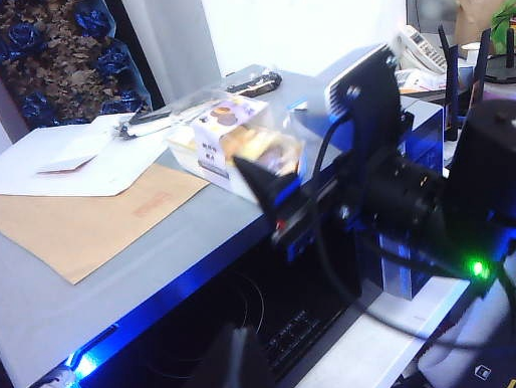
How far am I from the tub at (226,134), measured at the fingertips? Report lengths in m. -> 0.286 meters
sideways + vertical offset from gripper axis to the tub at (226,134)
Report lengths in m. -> 0.040 meters left, 0.091 meters down
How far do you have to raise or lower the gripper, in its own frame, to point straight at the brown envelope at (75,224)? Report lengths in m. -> 0.174 meters down
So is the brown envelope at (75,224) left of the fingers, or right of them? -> Left
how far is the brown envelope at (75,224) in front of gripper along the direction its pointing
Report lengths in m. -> 0.254 meters
